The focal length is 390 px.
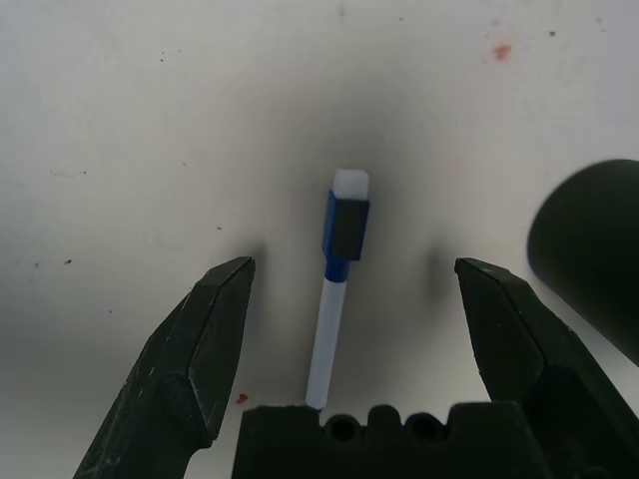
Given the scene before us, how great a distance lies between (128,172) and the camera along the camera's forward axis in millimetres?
123

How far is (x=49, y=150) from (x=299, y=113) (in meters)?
0.076

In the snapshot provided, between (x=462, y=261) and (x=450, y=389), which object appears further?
(x=450, y=389)

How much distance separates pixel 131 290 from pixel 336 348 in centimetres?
8.5

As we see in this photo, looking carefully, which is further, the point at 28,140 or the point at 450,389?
the point at 450,389

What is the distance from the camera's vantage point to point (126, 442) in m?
0.063

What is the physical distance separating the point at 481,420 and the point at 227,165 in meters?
0.100

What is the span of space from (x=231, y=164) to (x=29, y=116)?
5.8 centimetres

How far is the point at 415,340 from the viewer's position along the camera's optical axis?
0.567ft

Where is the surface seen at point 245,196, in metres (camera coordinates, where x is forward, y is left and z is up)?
(0.132, 0.023, 0.014)

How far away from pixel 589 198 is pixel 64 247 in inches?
6.96

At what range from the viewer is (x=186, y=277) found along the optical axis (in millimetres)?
142

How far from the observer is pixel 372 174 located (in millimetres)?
136

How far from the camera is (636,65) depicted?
135 mm

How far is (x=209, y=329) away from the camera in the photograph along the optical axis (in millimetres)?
88

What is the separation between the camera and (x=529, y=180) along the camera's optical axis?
0.483 feet

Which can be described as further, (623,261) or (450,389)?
(450,389)

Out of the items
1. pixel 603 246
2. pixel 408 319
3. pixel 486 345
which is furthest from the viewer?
pixel 408 319

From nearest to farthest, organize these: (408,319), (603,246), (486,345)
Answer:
1. (486,345)
2. (603,246)
3. (408,319)

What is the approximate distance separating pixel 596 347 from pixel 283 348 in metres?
0.153

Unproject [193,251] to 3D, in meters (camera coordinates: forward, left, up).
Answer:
(0.138, 0.042, -0.005)

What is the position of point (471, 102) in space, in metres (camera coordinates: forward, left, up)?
(0.131, -0.053, 0.046)

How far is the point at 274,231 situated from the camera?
0.140m
